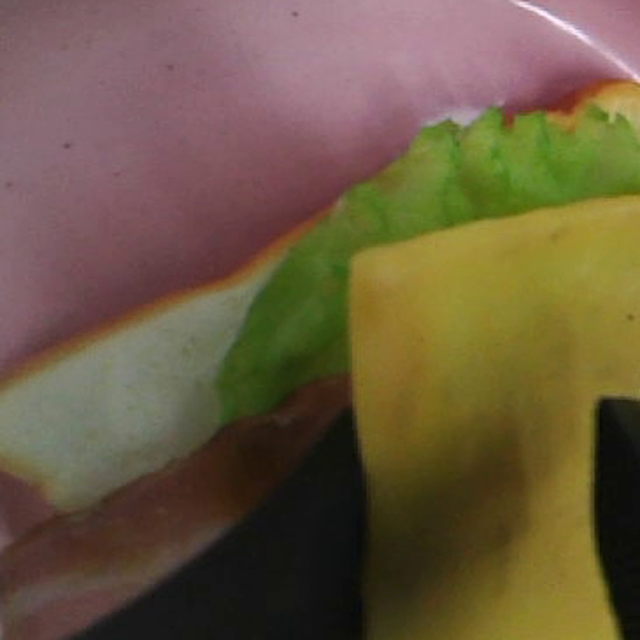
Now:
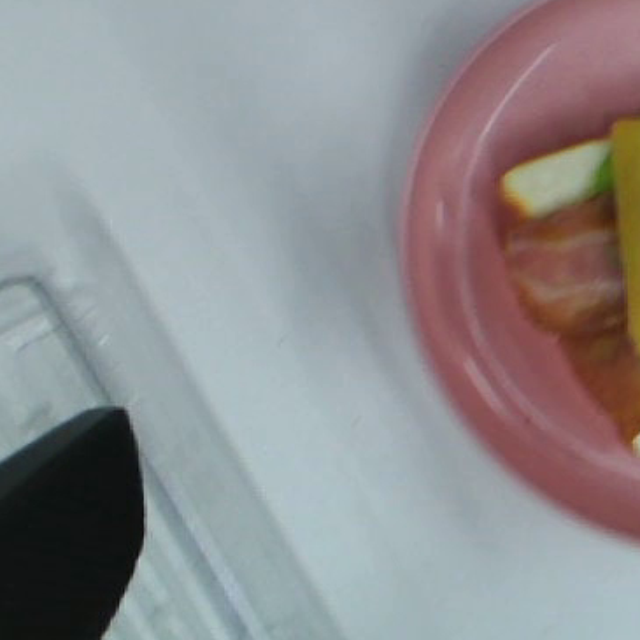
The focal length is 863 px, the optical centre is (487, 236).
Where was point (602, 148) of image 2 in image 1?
[231, 304]
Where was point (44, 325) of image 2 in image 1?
out of view
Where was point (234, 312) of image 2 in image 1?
out of view
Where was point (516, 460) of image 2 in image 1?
out of view
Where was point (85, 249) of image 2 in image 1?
out of view
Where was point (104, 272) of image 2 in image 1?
out of view
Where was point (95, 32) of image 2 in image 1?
out of view
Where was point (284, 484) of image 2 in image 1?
out of view
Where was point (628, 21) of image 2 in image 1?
[260, 0]
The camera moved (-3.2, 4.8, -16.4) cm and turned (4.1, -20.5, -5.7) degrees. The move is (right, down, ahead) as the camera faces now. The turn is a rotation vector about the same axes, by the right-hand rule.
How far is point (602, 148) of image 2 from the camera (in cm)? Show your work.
In image 1: (231, 304)
Lens distortion: small
Without the rotation = (231, 304) rotated by (-4.1, 20.5, 5.7) degrees = (538, 353)
Shift in y = 353 − 148 = 205 px
Pixels from centre = 353 − 236 = 117 px
Depth = (focal length × move down − pixels from centre × move ahead) / shift = (863 × 4.8 − 117 × (-16.4)) / 205 = (4142.4 − (-1918.8)) / 205 = 6061.2 / 205 = 29.6 cm
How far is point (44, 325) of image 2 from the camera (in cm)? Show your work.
In image 1: out of view, so can't triangulate
Depth by eye ≈ 30.4 cm
